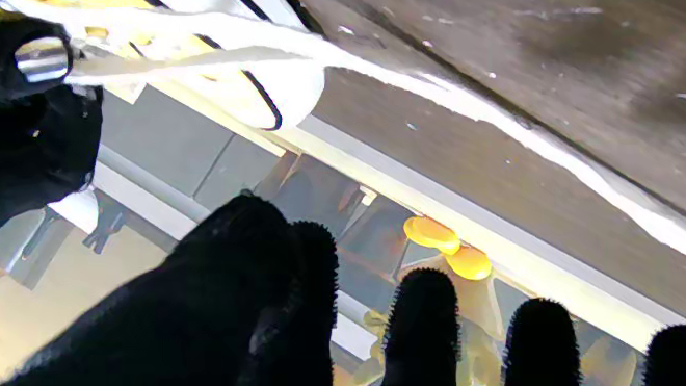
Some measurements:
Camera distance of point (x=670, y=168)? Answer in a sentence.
Point (x=670, y=168) lies at roughly 16.1 cm from the camera.
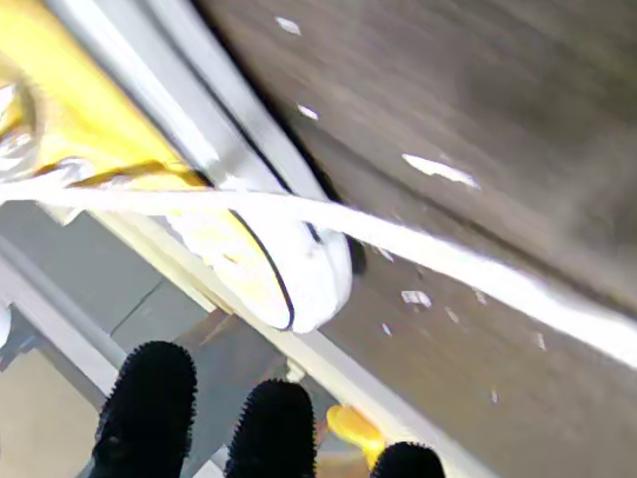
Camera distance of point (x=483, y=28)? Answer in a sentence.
Point (x=483, y=28) lies at roughly 13.0 cm from the camera.
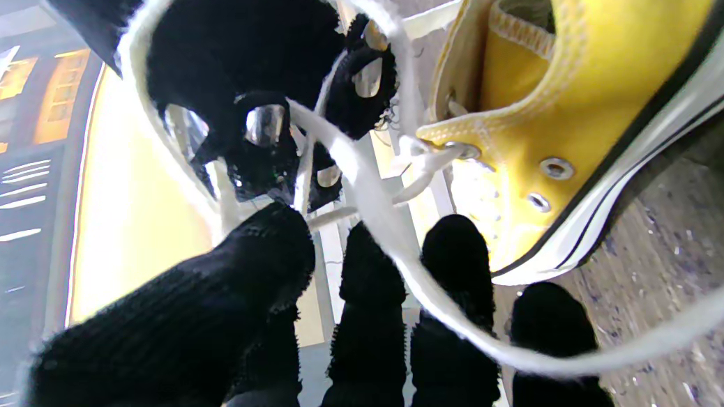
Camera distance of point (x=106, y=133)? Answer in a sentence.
Point (x=106, y=133) lies at roughly 58.0 cm from the camera.
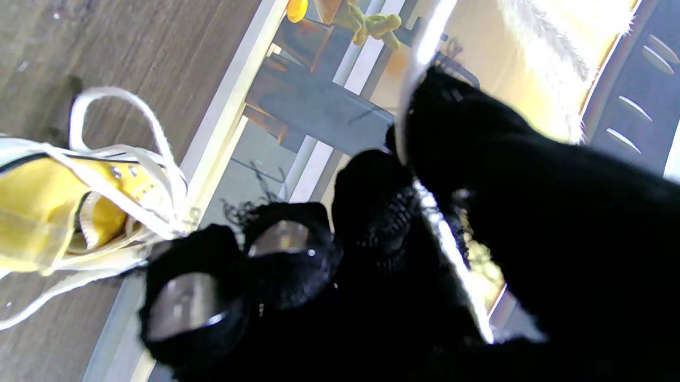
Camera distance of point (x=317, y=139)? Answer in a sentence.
Point (x=317, y=139) lies at roughly 44.0 cm from the camera.
